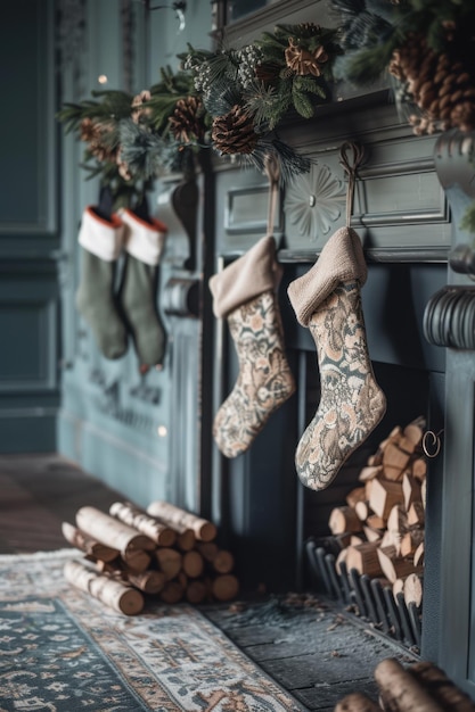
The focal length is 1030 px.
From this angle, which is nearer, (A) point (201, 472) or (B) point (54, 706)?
(B) point (54, 706)

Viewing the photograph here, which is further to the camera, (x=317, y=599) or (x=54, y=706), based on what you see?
(x=317, y=599)

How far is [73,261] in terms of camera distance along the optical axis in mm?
5402

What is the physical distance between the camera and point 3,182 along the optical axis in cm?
543

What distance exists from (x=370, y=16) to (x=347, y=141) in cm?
53

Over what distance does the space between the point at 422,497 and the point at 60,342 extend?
3.13m

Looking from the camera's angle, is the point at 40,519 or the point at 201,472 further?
the point at 40,519

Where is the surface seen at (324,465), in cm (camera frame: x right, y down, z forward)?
(21, 27, 253)

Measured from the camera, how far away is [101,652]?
8.90 ft

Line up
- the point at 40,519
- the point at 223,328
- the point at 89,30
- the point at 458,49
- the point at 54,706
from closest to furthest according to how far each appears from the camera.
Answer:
the point at 458,49
the point at 54,706
the point at 223,328
the point at 40,519
the point at 89,30

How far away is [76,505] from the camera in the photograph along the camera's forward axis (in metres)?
4.39

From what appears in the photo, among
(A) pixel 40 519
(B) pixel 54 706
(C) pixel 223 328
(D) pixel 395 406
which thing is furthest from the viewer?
(A) pixel 40 519

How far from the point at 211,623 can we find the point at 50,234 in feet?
10.1

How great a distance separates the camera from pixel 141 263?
4.09 meters

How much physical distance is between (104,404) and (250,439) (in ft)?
6.65

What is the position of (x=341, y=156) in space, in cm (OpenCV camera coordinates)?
(26, -51, 262)

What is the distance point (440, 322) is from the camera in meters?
2.09

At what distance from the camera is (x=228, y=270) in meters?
3.06

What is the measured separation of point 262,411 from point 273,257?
0.44 metres

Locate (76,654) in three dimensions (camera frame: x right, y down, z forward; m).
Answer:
(-0.42, 0.78, 2.69)

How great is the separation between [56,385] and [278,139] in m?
3.18

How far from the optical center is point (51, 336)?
18.3ft

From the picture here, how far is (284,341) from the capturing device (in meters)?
3.01
